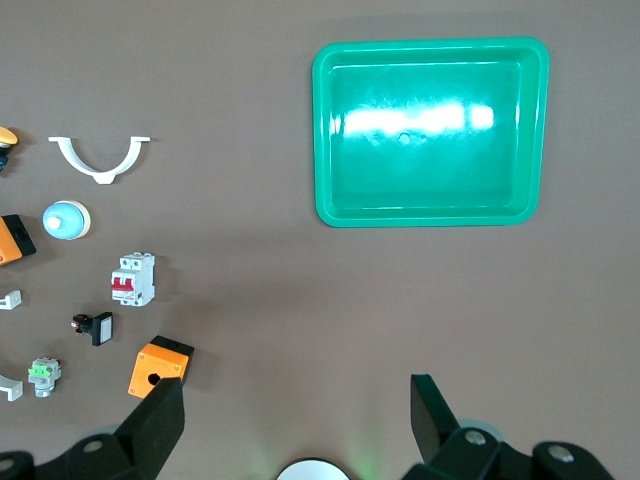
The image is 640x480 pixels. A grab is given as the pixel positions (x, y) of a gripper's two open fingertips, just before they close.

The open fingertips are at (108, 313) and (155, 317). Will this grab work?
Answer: No

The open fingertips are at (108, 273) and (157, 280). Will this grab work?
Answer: Yes

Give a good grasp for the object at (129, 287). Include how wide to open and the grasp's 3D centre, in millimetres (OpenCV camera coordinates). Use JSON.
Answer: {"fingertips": [[109, 280], [158, 280]], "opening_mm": 80, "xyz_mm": [-298, 62, 608]}

